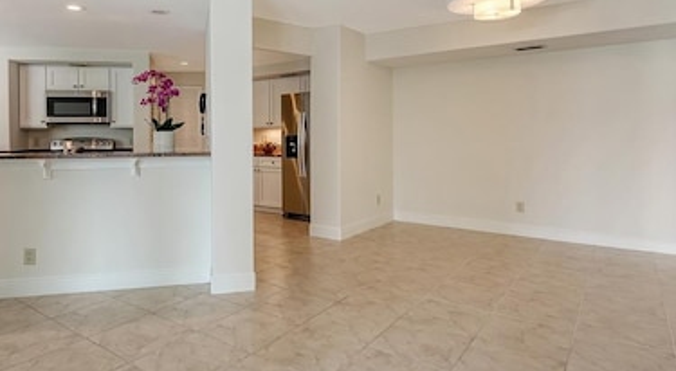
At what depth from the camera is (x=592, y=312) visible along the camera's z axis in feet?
10.5

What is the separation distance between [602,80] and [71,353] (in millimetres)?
5492

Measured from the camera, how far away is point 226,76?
9.77 ft

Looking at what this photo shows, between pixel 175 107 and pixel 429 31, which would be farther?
pixel 175 107

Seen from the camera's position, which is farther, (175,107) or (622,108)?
(175,107)

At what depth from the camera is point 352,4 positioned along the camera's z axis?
396 cm

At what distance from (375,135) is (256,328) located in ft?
11.5

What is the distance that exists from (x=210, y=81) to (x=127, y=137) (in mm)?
3183

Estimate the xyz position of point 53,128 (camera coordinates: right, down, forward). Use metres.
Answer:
(-4.01, -0.79, 5.15)

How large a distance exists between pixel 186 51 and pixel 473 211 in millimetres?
4211

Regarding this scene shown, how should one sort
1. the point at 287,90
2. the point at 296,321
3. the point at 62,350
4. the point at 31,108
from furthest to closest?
1. the point at 287,90
2. the point at 31,108
3. the point at 296,321
4. the point at 62,350

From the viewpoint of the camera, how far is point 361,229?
17.4 ft

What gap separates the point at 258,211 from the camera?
6641mm

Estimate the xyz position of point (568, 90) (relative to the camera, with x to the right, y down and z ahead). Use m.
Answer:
(2.53, -1.11, 5.06)

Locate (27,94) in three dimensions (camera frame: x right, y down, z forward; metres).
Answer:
(-4.07, -1.18, 4.71)

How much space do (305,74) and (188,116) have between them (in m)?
2.42

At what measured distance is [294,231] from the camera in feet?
17.5

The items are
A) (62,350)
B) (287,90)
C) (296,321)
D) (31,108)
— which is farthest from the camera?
(287,90)

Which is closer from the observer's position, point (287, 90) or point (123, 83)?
point (123, 83)

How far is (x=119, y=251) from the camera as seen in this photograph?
3.14m

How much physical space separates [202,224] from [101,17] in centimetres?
204

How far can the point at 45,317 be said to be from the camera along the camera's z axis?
8.43 ft

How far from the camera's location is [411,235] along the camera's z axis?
528 centimetres
